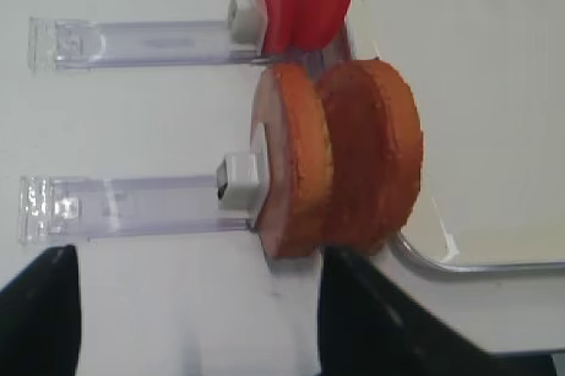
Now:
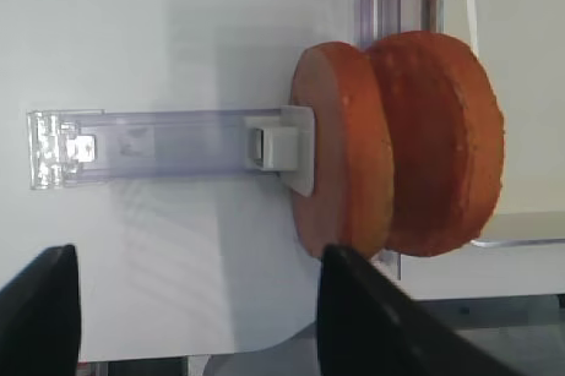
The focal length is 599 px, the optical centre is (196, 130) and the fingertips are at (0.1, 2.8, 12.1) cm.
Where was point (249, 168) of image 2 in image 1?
[221, 219]
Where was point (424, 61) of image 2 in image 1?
[352, 79]
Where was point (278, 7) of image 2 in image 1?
[236, 103]
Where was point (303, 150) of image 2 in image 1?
[260, 166]
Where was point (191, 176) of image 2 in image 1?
[169, 235]
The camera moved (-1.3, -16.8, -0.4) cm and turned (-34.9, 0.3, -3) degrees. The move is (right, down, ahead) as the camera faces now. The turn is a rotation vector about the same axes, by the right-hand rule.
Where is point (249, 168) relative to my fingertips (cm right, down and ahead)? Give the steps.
Same point in image 1: (221, 219)
Lens distortion: small
Without the rotation = (221, 219) rotated by (34.9, -0.3, 3) degrees = (226, -166)
Disparity in y = -166 − 168 = -334 px
Pixels from centre = -166 − 130 = -296 px
Depth = (focal length × move down − pixels from centre × move ahead) / disparity = (599 × (-16.8) − (-296) × (-0.4)) / (-334) = (-10063.2 − 118.4) / (-334) = -10181.6 / (-334) = 30.5 cm
Right of the camera = (x − centre x) × depth / focal length = (249 − 196) × 30.5 / 599 = 2.7 cm
Down from the camera = (y − centre y) × depth / focal length = (168 − 130) × 30.5 / 599 = 1.9 cm
From the fingertips = (right, down, depth) − fingertips = (2.7, 1.9, 30.5) − (0.1, 2.8, 12.1) = (2.6, -0.9, 18.4) cm
Between the fingers? no
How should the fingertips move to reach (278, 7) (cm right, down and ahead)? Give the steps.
Same point in image 1: (236, 103)
Lens distortion: small
Without the rotation = (236, 103) rotated by (34.9, -0.3, 3) degrees = (256, -326)
Disparity in y = -326 − 7 = -333 px
Pixels from centre = -326 − 130 = -456 px
Depth = (focal length × move down − pixels from centre × move ahead) / disparity = (599 × (-16.8) − (-456) × (-0.4)) / (-333) = (-10063.2 − 182.4) / (-333) = -10245.6 / (-333) = 30.8 cm
Right of the camera = (x − centre x) × depth / focal length = (278 − 196) × 30.8 / 599 = 4.2 cm
Down from the camera = (y − centre y) × depth / focal length = (7 − 130) × 30.8 / 599 = -6.3 cm
From the fingertips = (right, down, depth) − fingertips = (4.2, -6.3, 30.8) − (0.1, 2.8, 12.1) = (4.1, -9.1, 18.7) cm
Between the fingers? no
